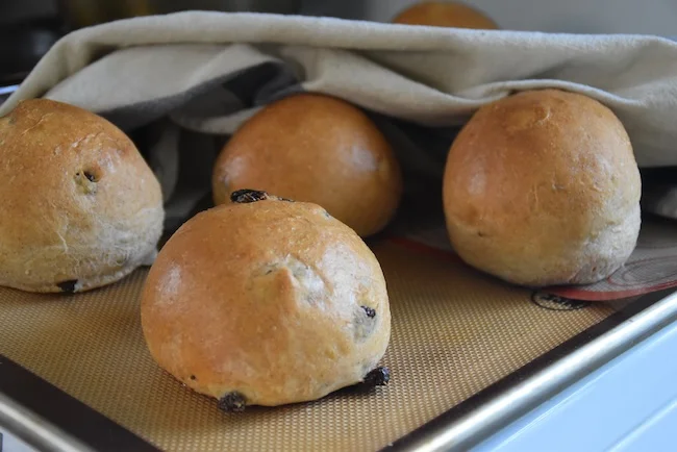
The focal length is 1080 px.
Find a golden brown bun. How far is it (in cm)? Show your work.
Pixel: (266, 304)
Endpoints: (143, 300), (389, 308)
Span in pixels = √((389 - 143)² + (308 - 300)²) = 246 px
Physical span ≈ 8.2 cm
Distance = focal length · physical span / span in pixels = 1080 · 8.2 / 246 = 36.0 cm
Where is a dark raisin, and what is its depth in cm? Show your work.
Pixel: (373, 380)
Endpoints: (348, 390), (390, 372)
Span in pixels = √((390 - 348)² + (390 - 372)²) = 46 px
Physical span ≈ 1.5 cm
Distance = focal length · physical span / span in pixels = 1080 · 1.5 / 46 = 35.2 cm
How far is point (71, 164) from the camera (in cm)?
42.8
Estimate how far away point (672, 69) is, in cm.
48.0
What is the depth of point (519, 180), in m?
0.428
